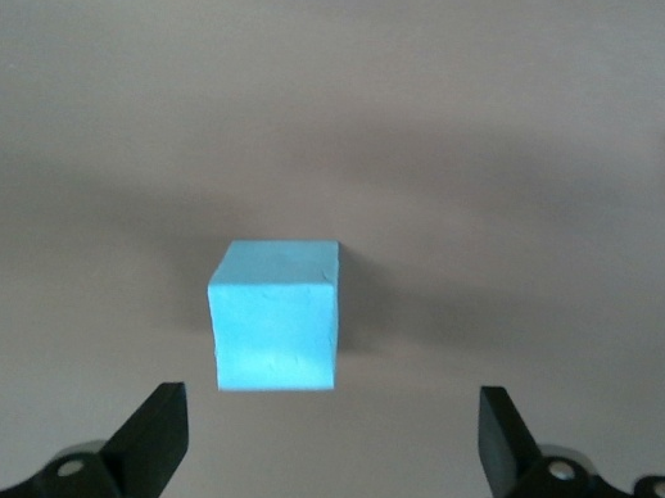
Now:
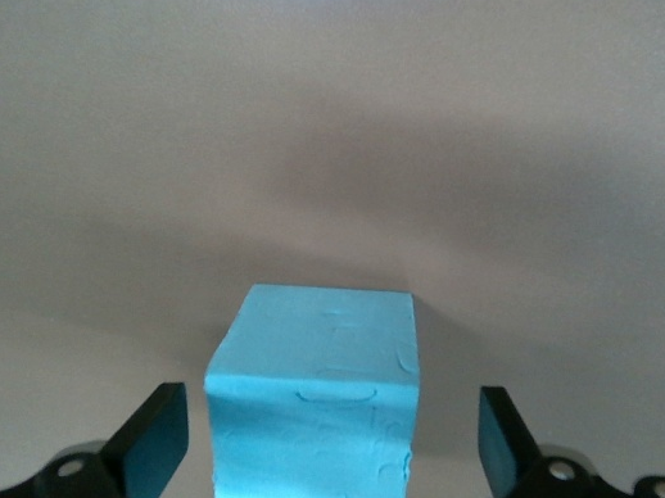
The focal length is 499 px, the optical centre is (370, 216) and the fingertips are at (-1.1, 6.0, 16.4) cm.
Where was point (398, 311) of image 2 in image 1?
[327, 251]
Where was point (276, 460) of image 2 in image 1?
[254, 334]
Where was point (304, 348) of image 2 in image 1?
[268, 271]
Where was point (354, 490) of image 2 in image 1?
[301, 353]
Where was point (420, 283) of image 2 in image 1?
[343, 233]
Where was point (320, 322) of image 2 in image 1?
[276, 258]
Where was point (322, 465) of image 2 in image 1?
[282, 338]
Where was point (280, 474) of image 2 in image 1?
[257, 343]
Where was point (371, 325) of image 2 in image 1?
[308, 258]
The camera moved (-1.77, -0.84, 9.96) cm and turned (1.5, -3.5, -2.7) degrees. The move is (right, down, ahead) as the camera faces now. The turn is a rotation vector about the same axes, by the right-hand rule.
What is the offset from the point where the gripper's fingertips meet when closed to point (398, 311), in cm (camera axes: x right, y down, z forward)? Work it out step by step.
Match in image 1: (327, 251)
Lens distortion: small
Without the rotation = (327, 251) rotated by (-1.5, 3.5, 2.7) degrees = (356, 263)
Parallax in y = 263 − 311 = -48 px
Pixels from centre = 263 − 216 = 47 px
Depth = (focal length × move down − pixels from centre × move ahead) ÷ parallax = (499 × (-0.84) − 47 × 9.96) ÷ (-48) = (-419.16 − 468.12) ÷ (-48) = -887.28 ÷ (-48) = 18.5 cm
Right of the camera = (x − centre x) × depth ÷ focal length = (398 − 370) × 18.5 ÷ 499 = 1.0 cm
Down from the camera = (y − centre y) × depth ÷ focal length = (311 − 216) × 18.5 ÷ 499 = 3.5 cm
Offset = (right, down, depth) − fingertips = (1.0, 3.5, 18.5) − (-1.1, 6.0, 16.4) = (2.1, -2.5, 2.1) cm
Between the fingers? no
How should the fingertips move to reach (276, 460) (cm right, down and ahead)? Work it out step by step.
Match in image 1: (254, 334)
Lens distortion: small
Without the rotation = (254, 334) rotated by (-1.5, 3.5, 2.7) degrees = (279, 341)
Parallax in y = 341 − 460 = -119 px
Pixels from centre = 341 − 216 = 125 px
Depth = (focal length × move down − pixels from centre × move ahead) ÷ parallax = (499 × (-0.84) − 125 × 9.96) ÷ (-119) = (-419.16 − 1245) ÷ (-119) = -1664.16 ÷ (-119) = 14.0 cm
Right of the camera = (x − centre x) × depth ÷ focal length = (276 − 370) × 14.0 ÷ 499 = -2.6 cm
Down from the camera = (y − centre y) × depth ÷ focal length = (460 − 216) × 14.0 ÷ 499 = 6.8 cm
Offset = (right, down, depth) − fingertips = (-2.6, 6.8, 14.0) − (-1.1, 6.0, 16.4) = (-1.5, 0.8, -2.4) cm
Between the fingers? maybe
